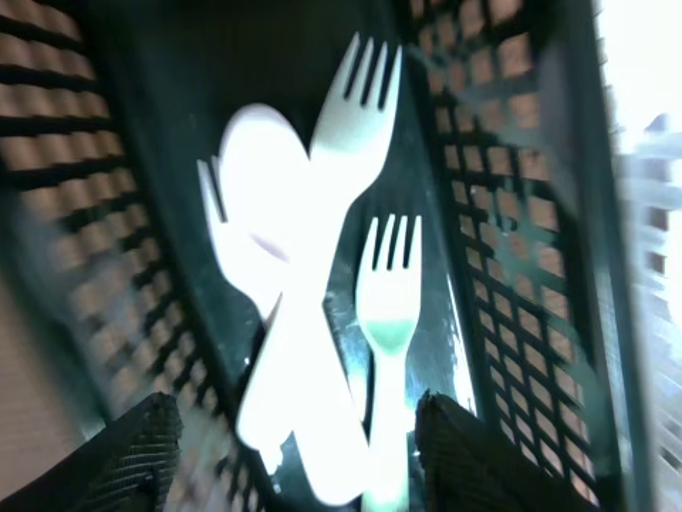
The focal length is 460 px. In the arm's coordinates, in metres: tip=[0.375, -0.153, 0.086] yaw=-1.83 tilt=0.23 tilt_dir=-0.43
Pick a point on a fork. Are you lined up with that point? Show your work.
Fork: at (390, 293)
Going straight down, the gripper lands at: (282, 296)
Error right in the picture ≈ 0.041 m
Error up in the picture ≈ 0.001 m
Picture right, in the arm's axes = (cos(yaw), sin(yaw)) = (cos(-1.83), sin(-1.83)) = (-0.256, -0.967)
Picture up, in the arm's axes = (-sin(yaw), cos(yaw)) = (0.967, -0.256)
Move = error right × picture right + error up × picture up = 0.041 × (-0.256, -0.967) + 0.001 × (0.967, -0.256) = (-0.010, -0.040) m
Target = tip + move = (0.375, -0.153) + (-0.010, -0.040) = (0.365, -0.193) m
Distance to move = √((-0.010)² + (-0.040)²) = 0.041 m
Lined up (within 0.02 m)? 0.041 ≥ 0.02, so no
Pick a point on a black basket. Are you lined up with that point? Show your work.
Black basket: at (80, 93)
Going straight down, the gripper lands at: (282, 296)
Error right in the picture ≈ -0.061 m
Error up in the picture ≈ 0.070 m
Picture right, in the arm's axes = (cos(yaw), sin(yaw)) = (cos(-1.83), sin(-1.83)) = (-0.256, -0.967)
Picture up, in the arm's axes = (-sin(yaw), cos(yaw)) = (0.967, -0.256)
Move = error right × picture right + error up × picture up = -0.061 × (-0.256, -0.967) + 0.070 × (0.967, -0.256) = (0.083, 0.041) m
Target = tip + move = (0.375, -0.153) + (0.083, 0.041) = (0.458, -0.112) m
Distance to move = √(0.083² + 0.041²) = 0.093 m
Lined up (within 0.02 m)? 0.093 ≥ 0.02, so no
